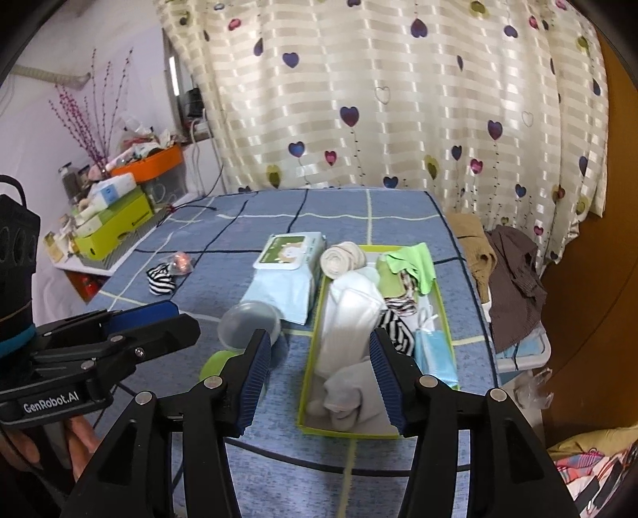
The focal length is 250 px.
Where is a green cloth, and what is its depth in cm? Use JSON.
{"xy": [415, 259], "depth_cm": 33.7}
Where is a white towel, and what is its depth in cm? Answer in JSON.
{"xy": [342, 258], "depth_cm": 32.4}
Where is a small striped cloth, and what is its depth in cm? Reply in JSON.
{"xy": [160, 281], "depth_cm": 38.2}
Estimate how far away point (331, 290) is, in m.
0.31
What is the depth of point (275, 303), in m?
0.29
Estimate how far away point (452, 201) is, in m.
0.67
